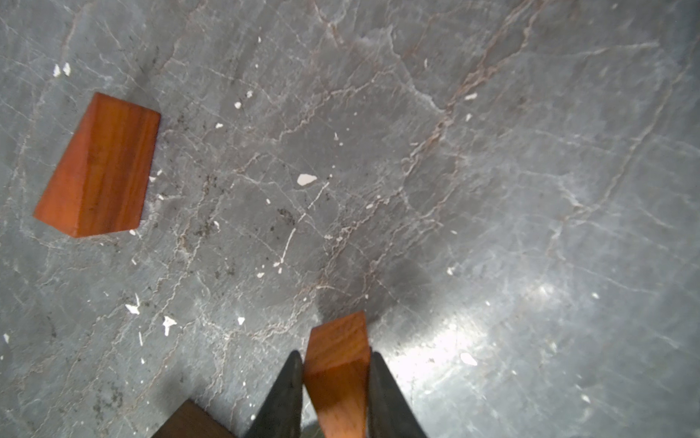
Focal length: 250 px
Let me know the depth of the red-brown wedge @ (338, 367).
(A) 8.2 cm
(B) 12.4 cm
A
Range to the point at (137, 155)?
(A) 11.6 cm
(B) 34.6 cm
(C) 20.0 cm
A
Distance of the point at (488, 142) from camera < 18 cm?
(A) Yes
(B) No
A
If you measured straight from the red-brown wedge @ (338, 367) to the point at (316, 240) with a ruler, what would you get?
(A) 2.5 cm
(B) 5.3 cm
B
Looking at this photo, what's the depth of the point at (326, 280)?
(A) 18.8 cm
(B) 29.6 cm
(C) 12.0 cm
C
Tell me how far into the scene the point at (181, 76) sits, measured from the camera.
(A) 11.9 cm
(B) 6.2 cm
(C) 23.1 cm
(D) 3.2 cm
A
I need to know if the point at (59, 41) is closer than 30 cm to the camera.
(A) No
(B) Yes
B
